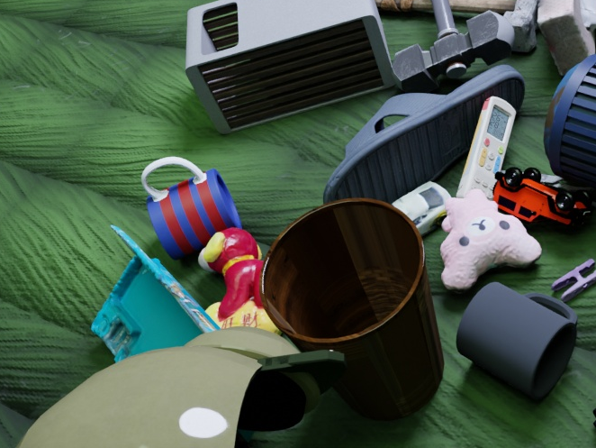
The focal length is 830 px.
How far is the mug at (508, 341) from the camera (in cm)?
72.1
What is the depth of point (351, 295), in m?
0.631
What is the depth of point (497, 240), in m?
0.775
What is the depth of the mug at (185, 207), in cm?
88.1
